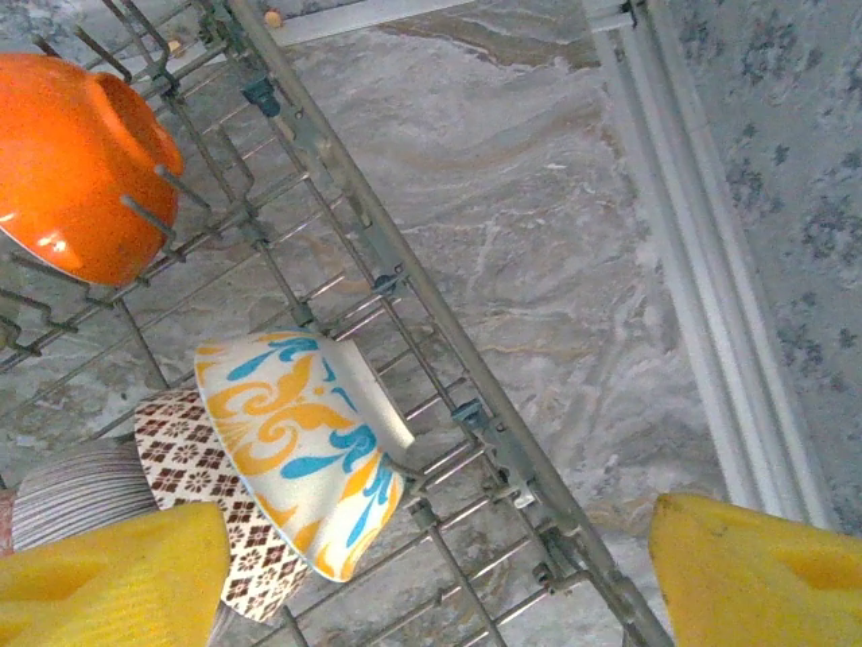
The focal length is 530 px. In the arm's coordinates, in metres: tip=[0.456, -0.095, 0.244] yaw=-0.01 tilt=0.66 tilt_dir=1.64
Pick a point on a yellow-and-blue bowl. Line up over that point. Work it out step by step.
Yellow-and-blue bowl: at (303, 452)
Going straight down, the gripper lands at: (463, 465)
Error right in the picture ~ -0.051 m
Error up in the picture ~ 0.011 m
Picture right, in the arm's axes = (cos(yaw), sin(yaw)) = (cos(-0.01), sin(-0.01)) = (1.000, -0.010)
Picture up, in the arm's axes = (-sin(yaw), cos(yaw)) = (0.010, 1.000)
Move = error right * picture right + error up * picture up = -0.051 * (1.000, -0.010) + 0.011 * (0.010, 1.000) = (-0.051, 0.012) m
Goal = tip + move = (0.456, -0.095) + (-0.051, 0.012) = (0.405, -0.083) m
Distance to move = sqrt((-0.051)**2 + 0.012**2) = 0.052 m
Already lined up (within 0.02 m)? 0.052 >= 0.02, so no
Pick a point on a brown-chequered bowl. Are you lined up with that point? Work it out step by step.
Brown-chequered bowl: at (190, 452)
Going straight down, the gripper lands at: (463, 465)
Error right in the picture ~ -0.091 m
Error up in the picture ~ 0.013 m
Picture right, in the arm's axes = (cos(yaw), sin(yaw)) = (cos(-0.01), sin(-0.01)) = (1.000, -0.010)
Picture up, in the arm's axes = (-sin(yaw), cos(yaw)) = (0.010, 1.000)
Move = error right * picture right + error up * picture up = -0.091 * (1.000, -0.010) + 0.013 * (0.010, 1.000) = (-0.091, 0.014) m
Goal = tip + move = (0.456, -0.095) + (-0.091, 0.014) = (0.365, -0.081) m
Distance to move = sqrt((-0.091)**2 + 0.014**2) = 0.092 m
Lined up (within 0.02 m)? 0.092 >= 0.02, so no
